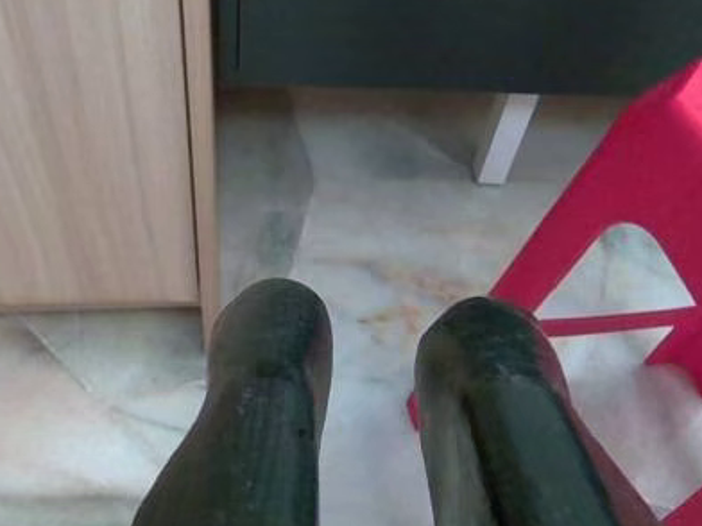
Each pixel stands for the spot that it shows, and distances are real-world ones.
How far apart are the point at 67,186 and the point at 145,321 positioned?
0.259 metres

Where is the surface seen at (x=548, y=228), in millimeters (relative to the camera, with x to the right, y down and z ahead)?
(141, -24, 529)

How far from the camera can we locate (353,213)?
94.8 centimetres

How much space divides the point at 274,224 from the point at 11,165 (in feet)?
1.331

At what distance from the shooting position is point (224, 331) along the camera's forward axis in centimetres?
9.5

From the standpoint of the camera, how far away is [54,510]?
0.651 meters

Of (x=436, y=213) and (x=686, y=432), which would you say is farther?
(x=436, y=213)

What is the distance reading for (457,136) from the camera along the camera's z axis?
1.081 m

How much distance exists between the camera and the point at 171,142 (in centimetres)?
54.7

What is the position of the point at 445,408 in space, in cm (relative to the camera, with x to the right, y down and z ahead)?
(1.1, 1.7, 8.4)

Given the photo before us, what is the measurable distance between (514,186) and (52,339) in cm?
63.2

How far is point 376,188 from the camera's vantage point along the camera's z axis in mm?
985

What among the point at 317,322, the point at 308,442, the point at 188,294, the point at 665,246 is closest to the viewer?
the point at 308,442

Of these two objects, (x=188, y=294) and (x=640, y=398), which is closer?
(x=188, y=294)

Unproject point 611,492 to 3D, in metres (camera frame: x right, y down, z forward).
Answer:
(0.022, 0.020, 0.063)

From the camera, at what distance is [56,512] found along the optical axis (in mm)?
650

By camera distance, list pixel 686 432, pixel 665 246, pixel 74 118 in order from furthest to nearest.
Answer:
1. pixel 686 432
2. pixel 74 118
3. pixel 665 246

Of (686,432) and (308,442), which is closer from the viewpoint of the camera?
(308,442)

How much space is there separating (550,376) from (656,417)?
79.4 cm

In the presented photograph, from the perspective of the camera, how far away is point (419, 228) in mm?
947

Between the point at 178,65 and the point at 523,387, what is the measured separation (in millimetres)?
467

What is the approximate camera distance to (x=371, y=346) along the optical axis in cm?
81.6

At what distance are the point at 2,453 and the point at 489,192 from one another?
2.232 feet
